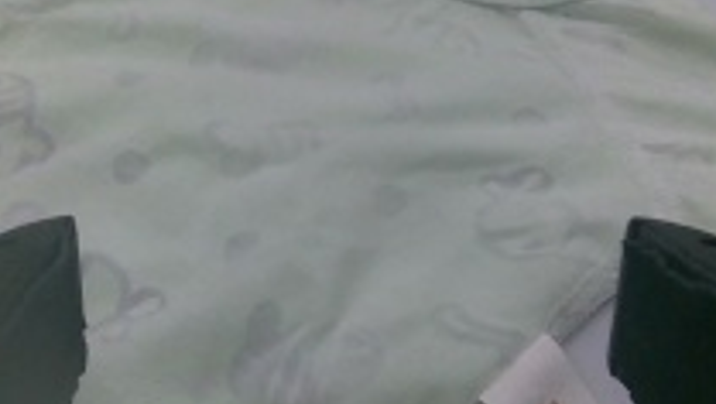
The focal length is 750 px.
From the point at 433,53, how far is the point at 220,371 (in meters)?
0.111

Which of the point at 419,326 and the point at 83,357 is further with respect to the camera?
the point at 419,326

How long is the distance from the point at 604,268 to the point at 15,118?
0.471 feet

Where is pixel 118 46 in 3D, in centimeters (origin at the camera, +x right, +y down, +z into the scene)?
(-6.6, -4.3, 19.9)

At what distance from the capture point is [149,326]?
0.147 m

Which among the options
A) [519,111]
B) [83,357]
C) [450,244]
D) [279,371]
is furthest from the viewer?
[519,111]

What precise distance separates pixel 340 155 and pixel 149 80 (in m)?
0.056

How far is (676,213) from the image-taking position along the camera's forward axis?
176 millimetres

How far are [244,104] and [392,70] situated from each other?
0.137 feet

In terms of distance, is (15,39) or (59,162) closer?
(59,162)

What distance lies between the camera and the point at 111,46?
0.652 ft

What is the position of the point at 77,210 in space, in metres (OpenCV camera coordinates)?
(-0.064, 0.002, 0.164)

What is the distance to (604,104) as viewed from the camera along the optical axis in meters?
0.200

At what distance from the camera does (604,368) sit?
0.150m

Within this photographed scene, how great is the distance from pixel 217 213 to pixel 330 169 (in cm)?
3.0

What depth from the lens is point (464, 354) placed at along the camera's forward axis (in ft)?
0.483

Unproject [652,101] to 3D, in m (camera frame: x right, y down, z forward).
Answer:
(0.076, -0.026, 0.202)

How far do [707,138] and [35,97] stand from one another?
0.556 ft

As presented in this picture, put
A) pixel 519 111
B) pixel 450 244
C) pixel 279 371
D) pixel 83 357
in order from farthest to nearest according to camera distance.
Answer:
pixel 519 111, pixel 450 244, pixel 279 371, pixel 83 357

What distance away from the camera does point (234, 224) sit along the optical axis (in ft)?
0.541

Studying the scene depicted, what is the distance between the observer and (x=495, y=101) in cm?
19.9

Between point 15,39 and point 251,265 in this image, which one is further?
point 15,39

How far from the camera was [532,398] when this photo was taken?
0.460 ft
